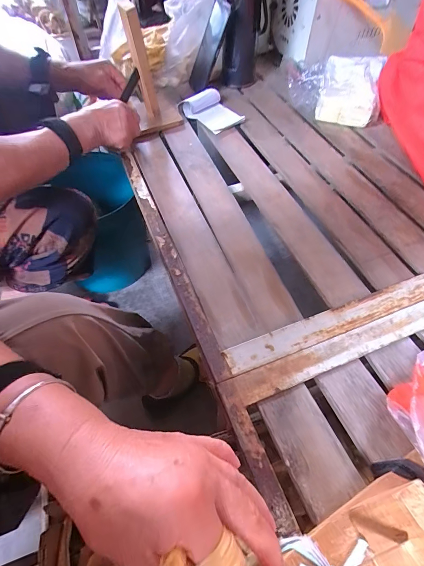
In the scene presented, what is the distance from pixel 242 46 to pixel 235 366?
2.318 feet

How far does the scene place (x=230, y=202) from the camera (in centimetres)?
50.6

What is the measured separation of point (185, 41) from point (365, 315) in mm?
733

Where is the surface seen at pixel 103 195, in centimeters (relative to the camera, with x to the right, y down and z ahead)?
(-28.6, -23.2, 80.7)

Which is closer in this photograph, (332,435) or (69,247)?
(332,435)

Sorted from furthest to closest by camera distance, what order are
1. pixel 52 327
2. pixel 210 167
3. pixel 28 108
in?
pixel 28 108 > pixel 210 167 > pixel 52 327

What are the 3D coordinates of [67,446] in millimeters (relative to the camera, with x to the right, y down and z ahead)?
(-85, 96, 179)

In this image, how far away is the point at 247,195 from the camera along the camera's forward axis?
1.763 feet

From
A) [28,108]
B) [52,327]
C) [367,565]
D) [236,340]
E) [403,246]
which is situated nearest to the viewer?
[367,565]

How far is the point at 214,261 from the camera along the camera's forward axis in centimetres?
43.8

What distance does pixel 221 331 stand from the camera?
38.1 cm

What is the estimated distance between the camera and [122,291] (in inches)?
32.13

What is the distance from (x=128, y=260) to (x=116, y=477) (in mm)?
704

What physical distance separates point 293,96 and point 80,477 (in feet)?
2.382

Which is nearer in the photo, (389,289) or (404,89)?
(389,289)

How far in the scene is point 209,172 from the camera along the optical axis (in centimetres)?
55.1

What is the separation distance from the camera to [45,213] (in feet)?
1.583

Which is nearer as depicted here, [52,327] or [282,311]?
[52,327]

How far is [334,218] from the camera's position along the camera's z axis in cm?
48.7

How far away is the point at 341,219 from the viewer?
1.596ft

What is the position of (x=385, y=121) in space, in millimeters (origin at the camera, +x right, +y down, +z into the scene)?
(355, -329, 625)

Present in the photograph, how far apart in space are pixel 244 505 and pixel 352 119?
707 mm

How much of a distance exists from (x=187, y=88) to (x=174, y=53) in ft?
0.245
